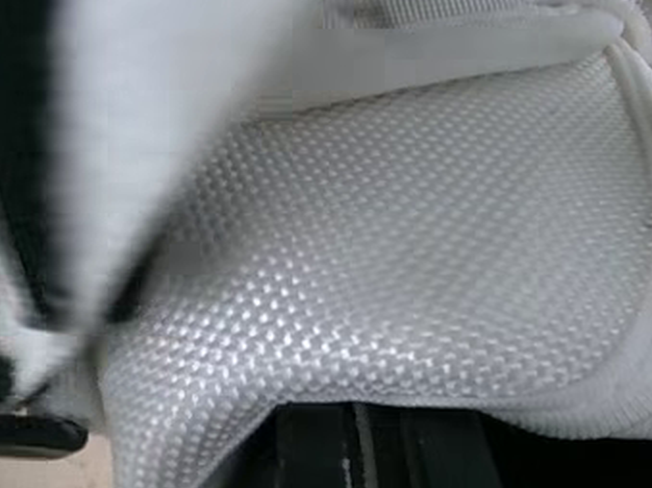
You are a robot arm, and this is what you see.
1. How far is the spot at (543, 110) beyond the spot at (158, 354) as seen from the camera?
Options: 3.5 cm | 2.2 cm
2.2 cm
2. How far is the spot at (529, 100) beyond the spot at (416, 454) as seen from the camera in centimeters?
2.7 cm.
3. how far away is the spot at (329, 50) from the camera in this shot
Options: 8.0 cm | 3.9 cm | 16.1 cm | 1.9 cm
8.0 cm
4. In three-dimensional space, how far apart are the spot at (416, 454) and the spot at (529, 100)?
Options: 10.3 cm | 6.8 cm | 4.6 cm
4.6 cm
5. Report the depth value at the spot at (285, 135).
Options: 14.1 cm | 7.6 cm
7.6 cm
